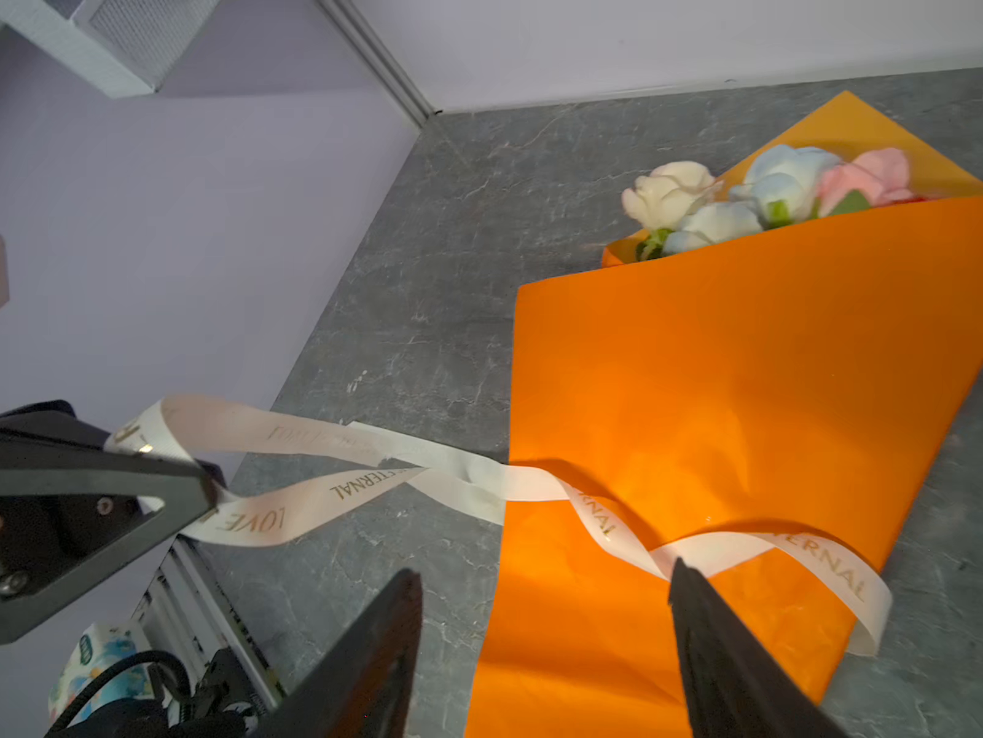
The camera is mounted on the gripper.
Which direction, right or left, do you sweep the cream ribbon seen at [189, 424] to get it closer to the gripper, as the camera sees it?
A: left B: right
B
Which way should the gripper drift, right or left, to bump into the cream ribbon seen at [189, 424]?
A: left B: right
A
